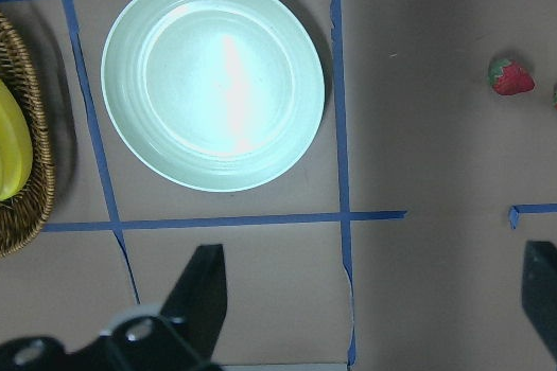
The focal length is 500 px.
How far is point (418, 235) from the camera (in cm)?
51.3
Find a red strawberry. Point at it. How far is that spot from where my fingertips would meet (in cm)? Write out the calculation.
Where the fingertips would meet: at (373, 254), depth: about 15.9 cm
Red strawberry: at (509, 77), depth: about 42.7 cm
Ahead = object depth - fingertip depth = 42.7 - 15.9 = 26.8 cm
Right of the fingertips: about 13.7 cm
Down from the fingertips: about -8.7 cm
Straight-line distance = sqrt(ahead^2 + right^2 + down^2) = sqrt(26.8^2 + 13.7^2 + (-8.7)^2) = 31.3 cm
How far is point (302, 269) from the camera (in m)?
0.529
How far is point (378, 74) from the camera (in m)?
0.456
